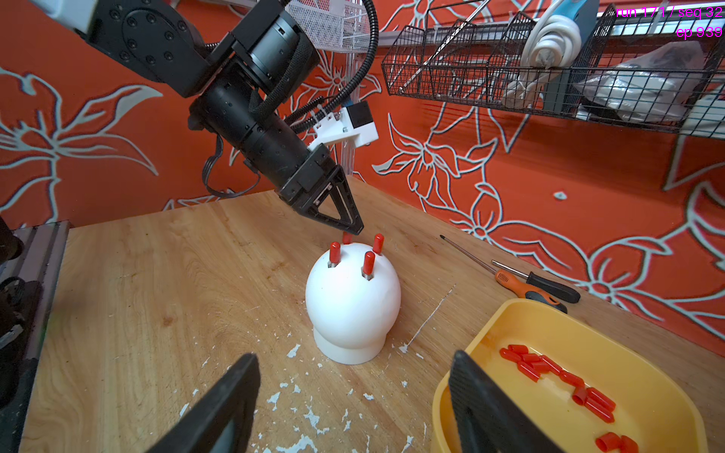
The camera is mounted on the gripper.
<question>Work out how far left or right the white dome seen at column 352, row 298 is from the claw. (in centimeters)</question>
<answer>0.4 cm to the left</answer>
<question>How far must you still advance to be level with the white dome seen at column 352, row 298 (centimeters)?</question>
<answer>14.8 cm</answer>
